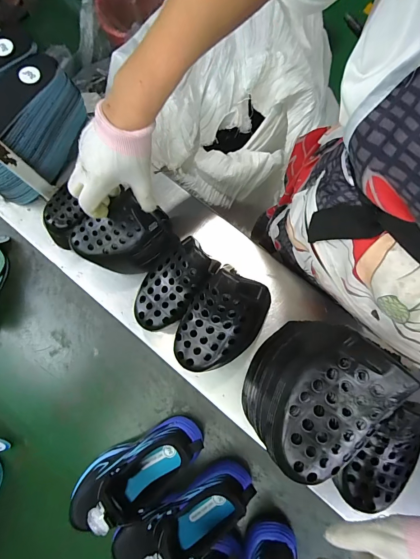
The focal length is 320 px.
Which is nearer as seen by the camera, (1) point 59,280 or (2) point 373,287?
(2) point 373,287

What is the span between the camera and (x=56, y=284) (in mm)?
555

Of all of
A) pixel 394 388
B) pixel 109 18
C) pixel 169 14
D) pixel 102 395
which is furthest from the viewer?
pixel 109 18

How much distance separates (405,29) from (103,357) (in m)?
0.520

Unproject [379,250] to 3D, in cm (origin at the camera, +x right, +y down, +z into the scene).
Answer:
(14.4, -2.4, 26.9)

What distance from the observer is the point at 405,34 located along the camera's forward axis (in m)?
0.169

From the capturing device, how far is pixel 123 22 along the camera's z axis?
140.4cm

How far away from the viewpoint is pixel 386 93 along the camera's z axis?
164 millimetres

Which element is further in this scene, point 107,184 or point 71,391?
point 71,391

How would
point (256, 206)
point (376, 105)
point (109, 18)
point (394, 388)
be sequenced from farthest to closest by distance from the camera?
point (109, 18) > point (256, 206) > point (394, 388) > point (376, 105)

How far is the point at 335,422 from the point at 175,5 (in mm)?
398

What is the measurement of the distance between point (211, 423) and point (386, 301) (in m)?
0.327

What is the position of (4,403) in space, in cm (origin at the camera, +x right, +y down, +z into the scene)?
(-33.9, 20.6, 52.7)

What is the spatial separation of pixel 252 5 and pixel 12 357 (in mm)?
590

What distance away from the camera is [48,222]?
1.524 ft

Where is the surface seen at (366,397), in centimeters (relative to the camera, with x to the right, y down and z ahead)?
(13.7, 10.3, 27.3)

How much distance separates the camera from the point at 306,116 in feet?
2.498

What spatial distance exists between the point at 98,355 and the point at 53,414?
118 millimetres

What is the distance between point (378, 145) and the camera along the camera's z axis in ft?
0.579

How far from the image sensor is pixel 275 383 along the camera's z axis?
33.0cm

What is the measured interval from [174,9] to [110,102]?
0.101m

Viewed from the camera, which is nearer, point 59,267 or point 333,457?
point 333,457

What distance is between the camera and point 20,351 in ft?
1.776
